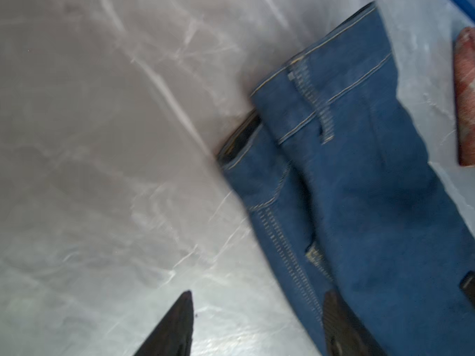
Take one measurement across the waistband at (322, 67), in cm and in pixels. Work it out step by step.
True size ~ 4.3 cm
Edge pixels: (308, 47), (342, 95)
Size in pixels = sqrt((342 - 308)**2 + (95 - 47)**2) = 59 px
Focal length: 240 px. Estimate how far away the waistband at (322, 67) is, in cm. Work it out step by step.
Distance from the camera = focal length * true size / size in pixels = 240 * 4.3 / 59 = 17.5 cm
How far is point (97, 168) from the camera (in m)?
0.136
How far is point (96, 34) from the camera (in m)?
0.138
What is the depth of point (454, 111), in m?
0.373
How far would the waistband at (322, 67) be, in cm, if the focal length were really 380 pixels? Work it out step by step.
Distance from the camera = focal length * true size / size in pixels = 380 * 4.3 / 59 = 27.7 cm
